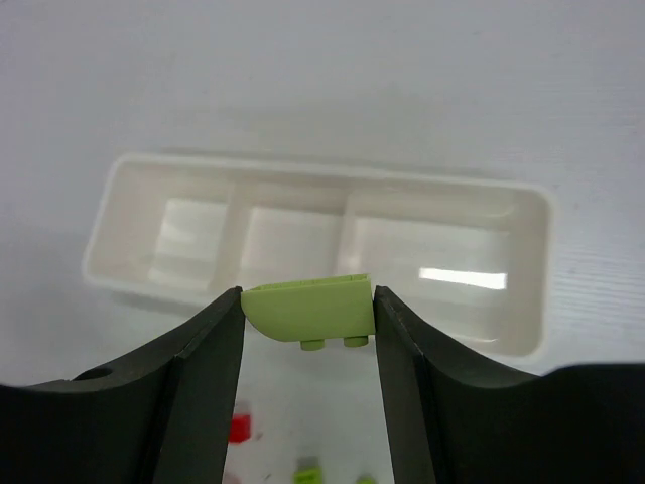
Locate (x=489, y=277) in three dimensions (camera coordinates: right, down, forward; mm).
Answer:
(111, 22, 266)

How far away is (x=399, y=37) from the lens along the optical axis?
1.075 ft

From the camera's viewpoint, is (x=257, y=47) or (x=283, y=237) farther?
(x=257, y=47)

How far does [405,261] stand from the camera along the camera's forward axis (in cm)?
28.2

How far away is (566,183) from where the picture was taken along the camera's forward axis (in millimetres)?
270

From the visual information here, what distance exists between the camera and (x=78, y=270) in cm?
35.2

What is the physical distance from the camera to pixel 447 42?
31.6 cm

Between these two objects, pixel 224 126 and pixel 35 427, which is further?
pixel 224 126

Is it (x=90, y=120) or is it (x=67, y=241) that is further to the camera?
(x=90, y=120)

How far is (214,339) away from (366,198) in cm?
18.2

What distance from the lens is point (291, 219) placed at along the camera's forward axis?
308 mm

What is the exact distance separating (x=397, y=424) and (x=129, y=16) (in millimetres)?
473

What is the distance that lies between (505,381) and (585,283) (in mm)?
237

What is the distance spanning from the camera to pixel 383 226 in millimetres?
291

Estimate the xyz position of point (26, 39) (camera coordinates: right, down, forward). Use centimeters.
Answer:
(-33.4, -23.0, 44.2)

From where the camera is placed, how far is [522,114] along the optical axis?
28.9cm

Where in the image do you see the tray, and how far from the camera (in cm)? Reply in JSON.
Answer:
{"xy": [323, 243], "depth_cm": 29.8}

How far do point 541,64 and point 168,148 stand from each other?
0.313 metres

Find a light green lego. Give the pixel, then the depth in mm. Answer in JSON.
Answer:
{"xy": [307, 308], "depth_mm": 135}
